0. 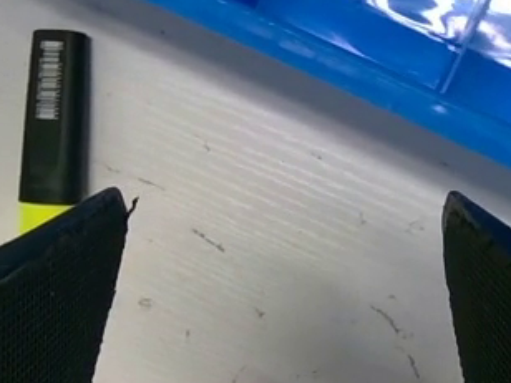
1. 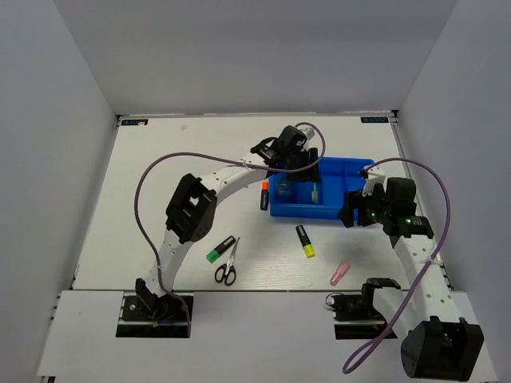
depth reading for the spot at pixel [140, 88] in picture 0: 10.8 inches
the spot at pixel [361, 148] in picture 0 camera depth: 10.0 inches
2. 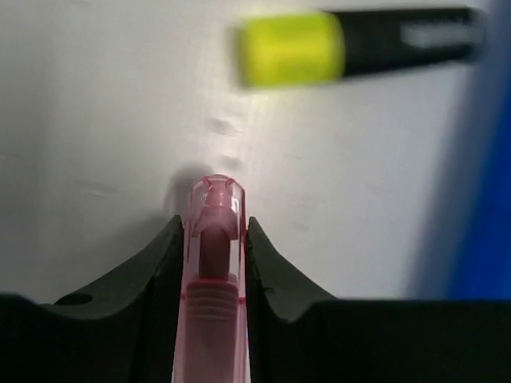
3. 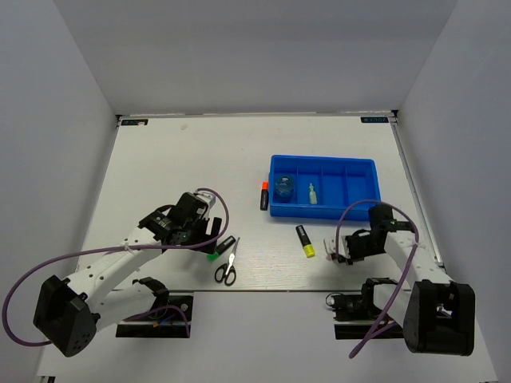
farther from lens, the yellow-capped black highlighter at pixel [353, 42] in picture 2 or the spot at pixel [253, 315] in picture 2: the yellow-capped black highlighter at pixel [353, 42] in picture 2
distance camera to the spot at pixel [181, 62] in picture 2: 5.9 inches
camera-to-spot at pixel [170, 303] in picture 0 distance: 11.2 inches
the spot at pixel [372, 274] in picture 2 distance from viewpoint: 7.6 inches
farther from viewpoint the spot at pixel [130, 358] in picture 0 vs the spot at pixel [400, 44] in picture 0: the spot at pixel [130, 358] in picture 0
